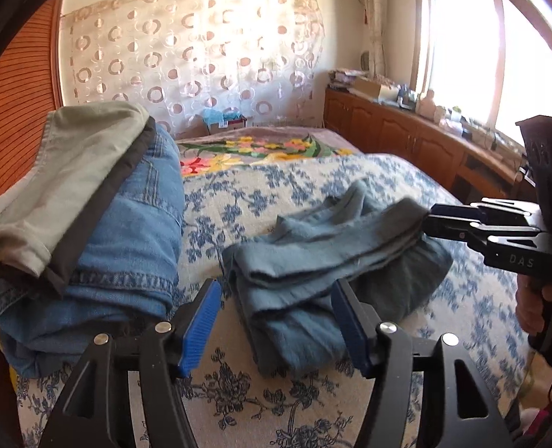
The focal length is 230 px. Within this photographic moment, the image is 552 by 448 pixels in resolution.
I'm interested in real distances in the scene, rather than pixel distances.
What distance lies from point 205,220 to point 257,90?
1.929 m

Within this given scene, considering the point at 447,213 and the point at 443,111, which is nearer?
the point at 447,213

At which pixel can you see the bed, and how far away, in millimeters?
(409, 180), 363 millimeters

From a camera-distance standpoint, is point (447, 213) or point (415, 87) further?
point (415, 87)

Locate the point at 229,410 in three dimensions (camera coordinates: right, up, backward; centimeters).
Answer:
(-3.1, -12.2, -11.0)

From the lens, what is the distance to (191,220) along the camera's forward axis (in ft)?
0.836

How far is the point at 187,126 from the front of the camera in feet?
5.750

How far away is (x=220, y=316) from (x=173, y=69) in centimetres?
197.8

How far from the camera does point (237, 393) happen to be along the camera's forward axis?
12.0 cm

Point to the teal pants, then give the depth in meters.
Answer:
(318, 261), 0.163 meters

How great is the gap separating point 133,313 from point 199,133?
1994 mm

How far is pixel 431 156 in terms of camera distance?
116.0 cm

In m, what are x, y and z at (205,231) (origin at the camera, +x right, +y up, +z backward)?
(-0.078, -0.008, -0.241)

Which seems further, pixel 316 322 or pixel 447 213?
pixel 447 213

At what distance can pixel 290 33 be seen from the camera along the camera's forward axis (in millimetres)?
1487

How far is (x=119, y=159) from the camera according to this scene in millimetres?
162

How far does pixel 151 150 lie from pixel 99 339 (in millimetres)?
224

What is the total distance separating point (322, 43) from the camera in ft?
5.328

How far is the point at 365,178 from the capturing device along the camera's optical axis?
349 millimetres
